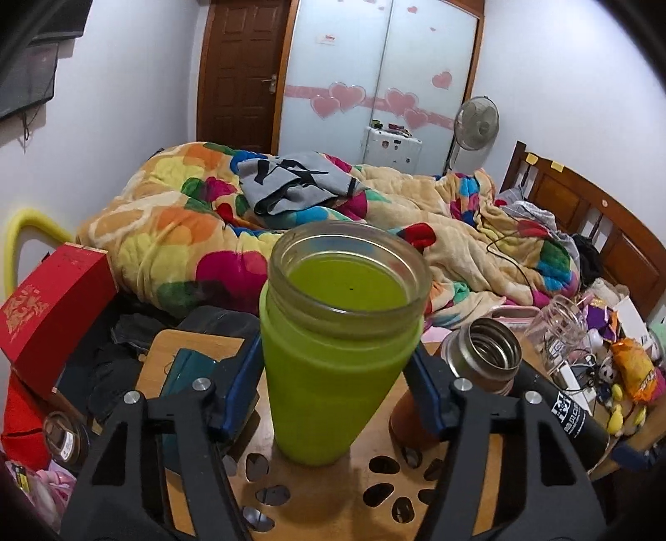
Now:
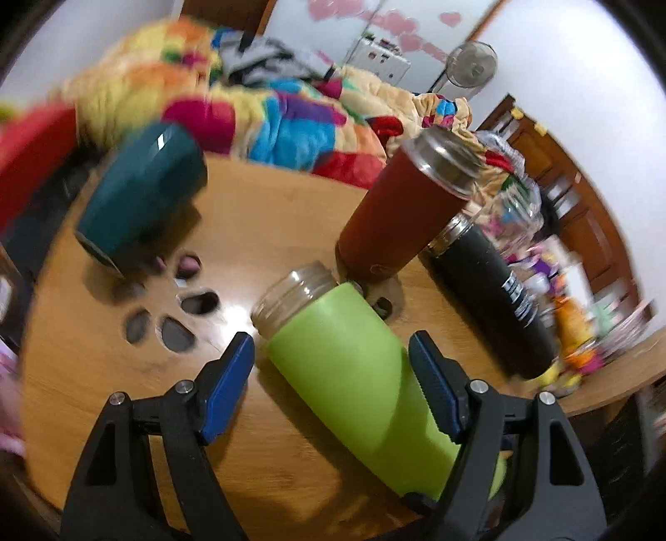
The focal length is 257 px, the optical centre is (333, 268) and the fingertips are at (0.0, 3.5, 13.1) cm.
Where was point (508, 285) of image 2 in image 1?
[556, 410]
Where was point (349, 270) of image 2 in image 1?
[402, 444]
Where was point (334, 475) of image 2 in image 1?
out of view
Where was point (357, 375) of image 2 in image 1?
out of view
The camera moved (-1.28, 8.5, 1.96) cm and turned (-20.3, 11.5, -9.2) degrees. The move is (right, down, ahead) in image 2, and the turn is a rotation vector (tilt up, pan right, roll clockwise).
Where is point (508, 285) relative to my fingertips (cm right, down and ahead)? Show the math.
Match in image 1: (556, 410)
Lens distortion: too large to triangulate
Depth: about 21.2 cm
Right of the camera: about 17.5 cm
Down from the camera: about 1.7 cm
Offset = (right, down, depth) - fingertips = (17.5, 1.7, 21.2) - (0.0, 3.5, 13.1) = (17.5, -1.8, 8.1) cm
Between the fingers? no
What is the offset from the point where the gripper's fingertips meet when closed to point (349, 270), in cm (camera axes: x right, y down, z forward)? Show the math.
Match in image 1: (402, 444)
Lens distortion: too large to triangulate
Depth: about 21.3 cm
Right of the camera = (x - centre x) * depth / focal length = (349 - 333) * 21.3 / 257 = 1.3 cm
Down from the camera = (y - centre y) * depth / focal length = (270 - 268) * 21.3 / 257 = 0.2 cm
Offset = (right, down, depth) - fingertips = (1.3, 0.2, 21.3) - (0.0, 3.5, 13.1) = (1.3, -3.3, 8.2) cm
Between the fingers? no
